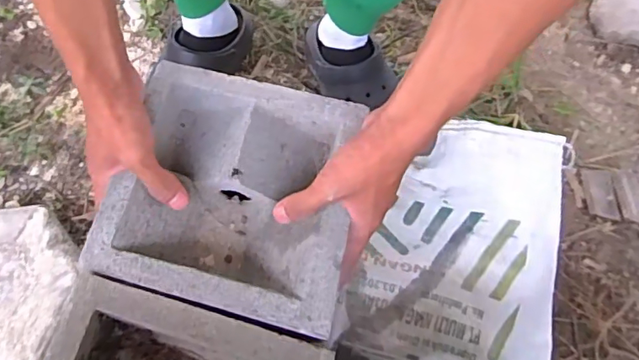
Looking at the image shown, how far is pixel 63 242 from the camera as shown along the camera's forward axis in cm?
62.9

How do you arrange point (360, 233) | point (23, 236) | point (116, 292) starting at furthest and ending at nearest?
point (23, 236) > point (360, 233) > point (116, 292)

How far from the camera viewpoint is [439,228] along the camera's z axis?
2.461ft

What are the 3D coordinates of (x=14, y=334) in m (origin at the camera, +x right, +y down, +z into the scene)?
(-0.354, 0.178, 0.570)

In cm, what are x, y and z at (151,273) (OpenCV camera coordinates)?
(-13.2, 7.1, 39.1)

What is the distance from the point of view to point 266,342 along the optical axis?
388mm

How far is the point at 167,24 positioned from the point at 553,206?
2.088 ft

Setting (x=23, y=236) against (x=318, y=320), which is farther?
(x=23, y=236)

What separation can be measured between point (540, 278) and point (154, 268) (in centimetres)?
54.2

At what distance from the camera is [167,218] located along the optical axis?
43.3 centimetres

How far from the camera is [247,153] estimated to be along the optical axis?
44.2 cm

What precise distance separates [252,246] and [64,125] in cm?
44.6

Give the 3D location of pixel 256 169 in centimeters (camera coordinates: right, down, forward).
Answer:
(-5.8, -1.0, 44.5)

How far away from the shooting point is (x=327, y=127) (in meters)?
0.473

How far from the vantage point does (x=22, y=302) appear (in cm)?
58.4

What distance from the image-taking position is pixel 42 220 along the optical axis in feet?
2.049

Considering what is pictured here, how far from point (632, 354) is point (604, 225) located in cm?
16.6

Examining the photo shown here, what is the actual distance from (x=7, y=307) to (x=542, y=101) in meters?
0.802

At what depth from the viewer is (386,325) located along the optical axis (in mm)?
682

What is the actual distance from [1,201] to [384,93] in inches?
21.83

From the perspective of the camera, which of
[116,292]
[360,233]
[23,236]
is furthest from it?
[23,236]

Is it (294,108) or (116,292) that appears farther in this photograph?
(294,108)

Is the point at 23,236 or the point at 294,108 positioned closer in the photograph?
the point at 294,108
